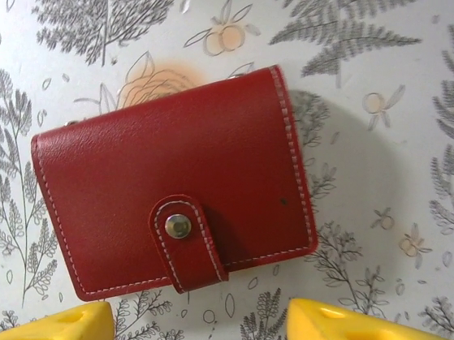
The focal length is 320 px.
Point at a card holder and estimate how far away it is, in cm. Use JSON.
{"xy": [170, 174], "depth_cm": 12.1}
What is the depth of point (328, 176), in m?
0.139
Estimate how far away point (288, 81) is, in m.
0.137
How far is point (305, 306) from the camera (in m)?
0.083
